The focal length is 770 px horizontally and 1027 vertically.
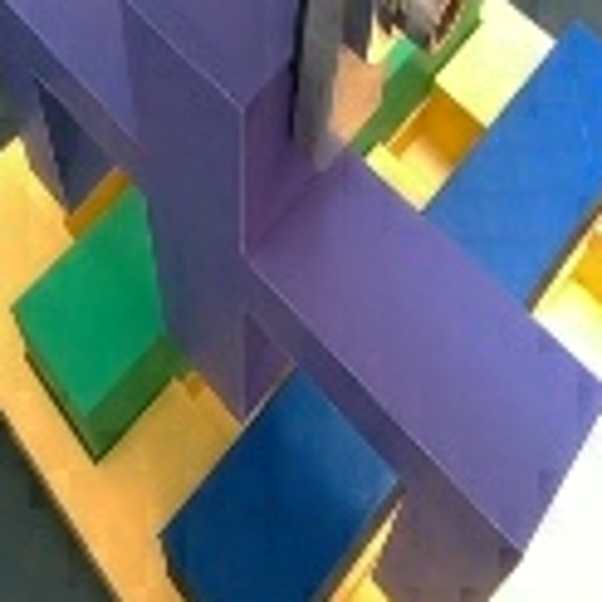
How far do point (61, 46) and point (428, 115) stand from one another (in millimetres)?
173

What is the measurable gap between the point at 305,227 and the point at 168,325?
70mm

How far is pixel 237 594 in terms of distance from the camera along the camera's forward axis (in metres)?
0.20

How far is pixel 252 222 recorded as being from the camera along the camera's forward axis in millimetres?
154

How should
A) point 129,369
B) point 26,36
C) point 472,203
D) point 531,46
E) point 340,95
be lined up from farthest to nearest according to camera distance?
point 531,46, point 472,203, point 129,369, point 26,36, point 340,95

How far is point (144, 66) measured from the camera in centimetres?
14.5

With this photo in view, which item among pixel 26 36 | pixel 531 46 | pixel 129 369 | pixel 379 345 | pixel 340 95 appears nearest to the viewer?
pixel 340 95

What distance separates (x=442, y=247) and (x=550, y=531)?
0.351 ft

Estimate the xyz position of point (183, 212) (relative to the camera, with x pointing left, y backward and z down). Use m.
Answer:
(0.026, -0.169, -0.015)

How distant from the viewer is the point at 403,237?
165 millimetres

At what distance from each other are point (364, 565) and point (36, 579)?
0.12 meters

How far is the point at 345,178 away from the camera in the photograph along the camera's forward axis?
16.9 cm

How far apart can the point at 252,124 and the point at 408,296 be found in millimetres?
45

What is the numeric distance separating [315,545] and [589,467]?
0.309ft

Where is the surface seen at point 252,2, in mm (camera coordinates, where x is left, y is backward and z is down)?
(9, -139, -41)

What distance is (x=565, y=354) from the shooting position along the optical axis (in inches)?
6.16

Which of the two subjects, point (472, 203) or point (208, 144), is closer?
point (208, 144)

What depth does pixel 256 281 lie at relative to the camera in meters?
0.16

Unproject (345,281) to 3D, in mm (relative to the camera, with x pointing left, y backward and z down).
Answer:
(-9, -160, -3)

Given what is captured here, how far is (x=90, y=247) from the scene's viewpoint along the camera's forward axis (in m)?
0.23

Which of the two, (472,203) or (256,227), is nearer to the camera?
(256,227)

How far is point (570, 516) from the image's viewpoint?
0.24 metres

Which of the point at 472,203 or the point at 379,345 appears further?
the point at 472,203
